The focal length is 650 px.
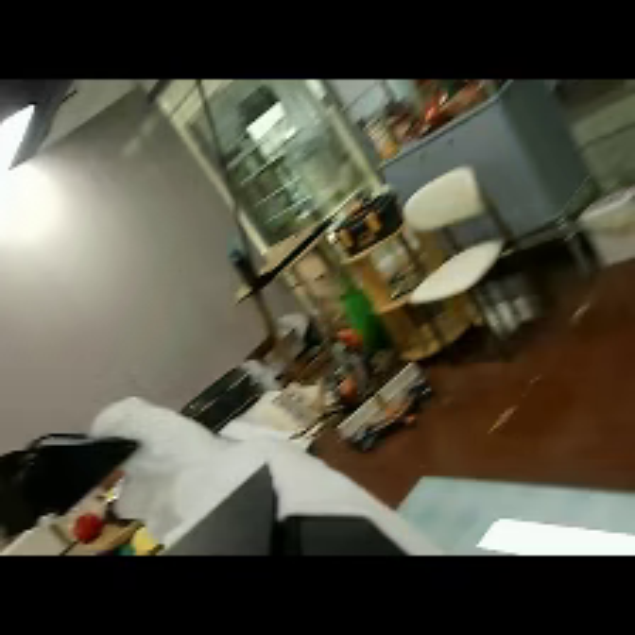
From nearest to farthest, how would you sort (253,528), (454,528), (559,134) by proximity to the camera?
(253,528), (454,528), (559,134)

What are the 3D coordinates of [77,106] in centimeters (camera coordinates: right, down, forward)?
(-94.6, -118.4, 312.4)

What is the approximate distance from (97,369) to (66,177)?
93.7 cm

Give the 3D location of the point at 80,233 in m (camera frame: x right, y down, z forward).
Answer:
(-0.942, -0.578, 3.150)

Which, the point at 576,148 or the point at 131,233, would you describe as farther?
the point at 131,233

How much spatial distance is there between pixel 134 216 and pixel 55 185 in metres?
0.395

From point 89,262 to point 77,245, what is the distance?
9.5 cm

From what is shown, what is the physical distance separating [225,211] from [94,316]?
0.891 metres

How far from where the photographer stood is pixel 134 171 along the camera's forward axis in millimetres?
3263

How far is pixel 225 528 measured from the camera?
5.65 inches

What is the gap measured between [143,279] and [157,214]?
34.4 cm

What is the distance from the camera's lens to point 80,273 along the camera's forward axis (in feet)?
10.339

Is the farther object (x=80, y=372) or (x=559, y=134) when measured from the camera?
(x=80, y=372)

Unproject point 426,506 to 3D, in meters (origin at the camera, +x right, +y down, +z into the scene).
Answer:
(0.235, 0.238, 1.010)

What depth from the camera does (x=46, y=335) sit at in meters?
3.081

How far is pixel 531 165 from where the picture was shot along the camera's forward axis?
218.4 cm

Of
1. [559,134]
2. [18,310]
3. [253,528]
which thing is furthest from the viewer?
[18,310]

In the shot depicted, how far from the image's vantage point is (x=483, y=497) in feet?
3.108

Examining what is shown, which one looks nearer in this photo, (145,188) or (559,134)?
(559,134)

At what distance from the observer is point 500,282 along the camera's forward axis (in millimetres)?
2475

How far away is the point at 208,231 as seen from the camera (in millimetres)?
3429

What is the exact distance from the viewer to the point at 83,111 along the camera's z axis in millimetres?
3131

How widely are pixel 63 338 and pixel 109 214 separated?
654mm
